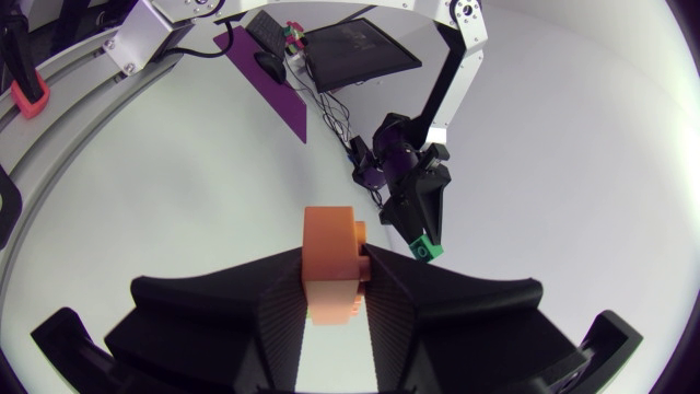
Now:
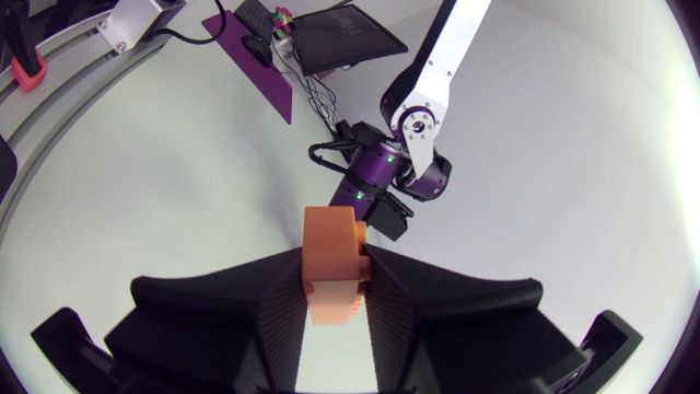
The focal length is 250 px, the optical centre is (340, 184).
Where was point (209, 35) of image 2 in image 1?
[219, 50]
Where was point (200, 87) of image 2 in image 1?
[214, 106]
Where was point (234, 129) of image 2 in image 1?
[249, 150]
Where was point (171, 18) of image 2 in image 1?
[181, 37]
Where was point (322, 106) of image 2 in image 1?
[336, 122]
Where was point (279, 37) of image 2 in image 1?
[291, 53]
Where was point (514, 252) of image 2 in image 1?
[529, 267]
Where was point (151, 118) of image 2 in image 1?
[164, 141]
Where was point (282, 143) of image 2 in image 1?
[296, 159]
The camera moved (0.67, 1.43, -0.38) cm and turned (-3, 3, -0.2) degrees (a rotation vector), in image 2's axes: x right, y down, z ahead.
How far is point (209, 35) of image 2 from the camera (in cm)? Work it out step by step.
In image 1: (219, 50)
Lens distortion: too large to triangulate
Depth ≈ 39.6 cm
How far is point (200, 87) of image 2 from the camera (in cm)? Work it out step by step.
In image 1: (214, 106)
Lens distortion: too large to triangulate
Depth ≈ 32.4 cm
